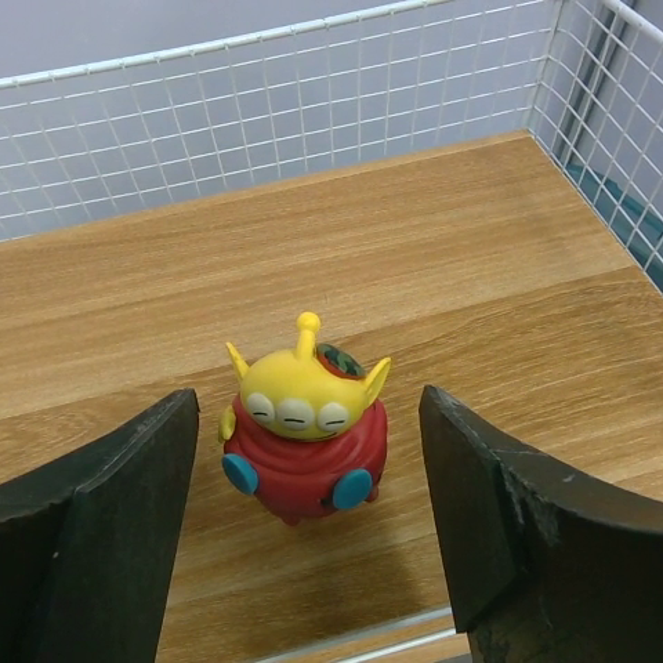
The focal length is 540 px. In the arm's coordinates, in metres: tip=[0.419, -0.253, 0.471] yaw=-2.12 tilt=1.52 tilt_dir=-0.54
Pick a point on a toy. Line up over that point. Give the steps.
Toy: pixel (303, 428)
Spot straight below the gripper: (306, 401)
Offset right in the picture ≈ 0.002 m
Offset up in the picture ≈ -0.021 m
Picture right, in the arm's axes = (cos(yaw), sin(yaw)) = (cos(-2.12), sin(-2.12)) = (-0.522, -0.853)
Picture up, in the arm's axes = (-sin(yaw), cos(yaw)) = (0.853, -0.522)
Move = offset right · picture right + offset up · picture up = 0.002 · (-0.522, -0.853) + (-0.021) · (0.853, -0.522) = (-0.019, 0.009) m
Goal = tip + move = (0.419, -0.253) + (-0.019, 0.009) = (0.400, -0.244) m
Distance to move = √((-0.019)² + 0.009²) = 0.021 m
Lined up before the move (within 0.02 m)? 0.021 ≥ 0.02, so no
